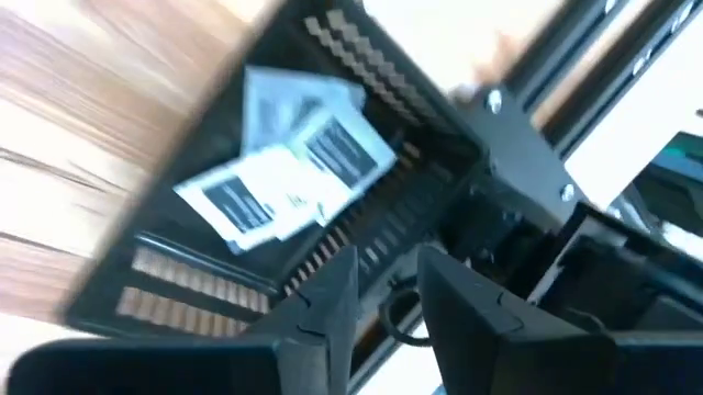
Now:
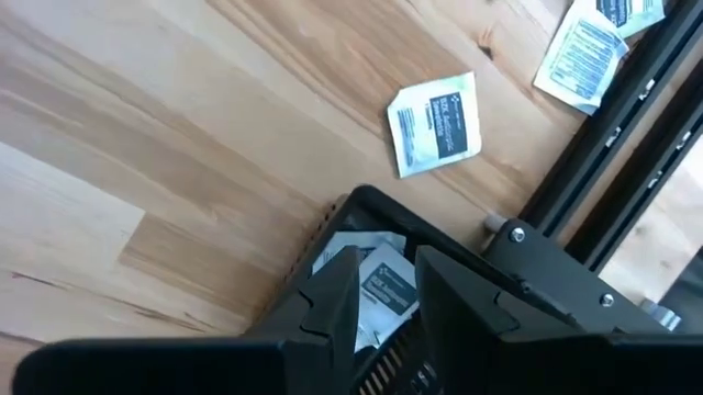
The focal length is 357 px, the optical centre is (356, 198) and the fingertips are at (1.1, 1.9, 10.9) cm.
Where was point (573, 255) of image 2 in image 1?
[548, 136]
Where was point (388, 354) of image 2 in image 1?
[333, 233]
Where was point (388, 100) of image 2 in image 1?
out of view
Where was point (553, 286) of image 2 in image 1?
[519, 170]
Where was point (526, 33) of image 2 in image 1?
out of view
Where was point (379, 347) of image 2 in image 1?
[324, 225]
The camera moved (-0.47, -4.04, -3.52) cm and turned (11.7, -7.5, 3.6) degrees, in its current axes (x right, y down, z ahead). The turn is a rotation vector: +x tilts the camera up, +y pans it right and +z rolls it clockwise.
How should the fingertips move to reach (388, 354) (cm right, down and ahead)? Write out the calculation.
In image 1: (333, 233)
Lens distortion: small
Corrected for the turn = (333, 233) rotated by (-11.7, 7.5, -3.6) degrees = (385, 309)
Parallax in y = 309 - 354 = -45 px
Pixels from centre = 309 - 198 = 111 px
Depth = (focal length · move down - pixels from centre · move ahead) / parallax = (357 · (-4.04) - 111 · (-3.52)) / (-45) = (-1442.28 - (-390.72)) / (-45) = -1051.56 / (-45) = 23.4 cm
Right of the camera = (x - centre x) · depth / focal length = (388 - 356) · 23.4 / 357 = 2.1 cm
Down from the camera = (y - centre y) · depth / focal length = (354 - 198) · 23.4 / 357 = 10.2 cm
From the fingertips = (right, down, depth) - fingertips = (2.1, 10.2, 23.4) - (1.1, 1.9, 10.9) = (1.0, 8.3, 12.5) cm
Between the fingers? no
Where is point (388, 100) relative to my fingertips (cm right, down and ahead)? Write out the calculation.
In image 1: out of view, so can't triangulate
Estimated depth ≈ 19.4 cm
Right of the camera = (x - centre x) · depth / focal length = (388 - 356) · 19.4 / 357 = 1.7 cm
Down from the camera = (y - centre y) · depth / focal length = (100 - 198) · 19.4 / 357 = -5.3 cm
From the fingertips = (right, down, depth) - fingertips = (1.7, -5.3, 19.4) - (1.1, 1.9, 10.9) = (0.6, -7.2, 8.5) cm
Between the fingers? no
